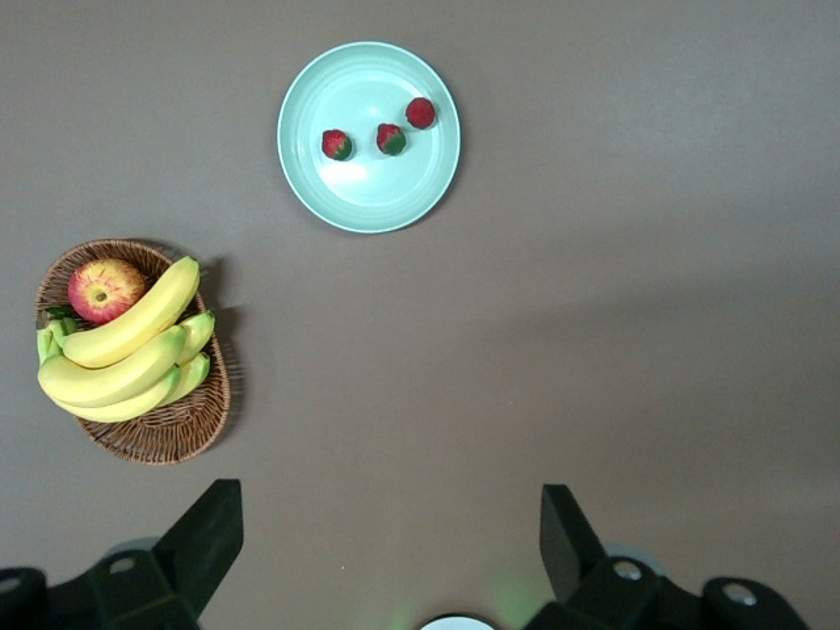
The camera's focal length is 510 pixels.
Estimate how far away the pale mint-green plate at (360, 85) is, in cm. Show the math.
Physical size ~ 20.0 cm
Edge pixels: (369, 42), (369, 232)
Size in the image = 232 - 42 = 190 px
Depth = focal length * physical size / size in the image = 510 * 20.0 / 190 = 53.7 cm
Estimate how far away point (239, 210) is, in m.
0.593
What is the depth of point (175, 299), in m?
0.543
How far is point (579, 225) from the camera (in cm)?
58.8
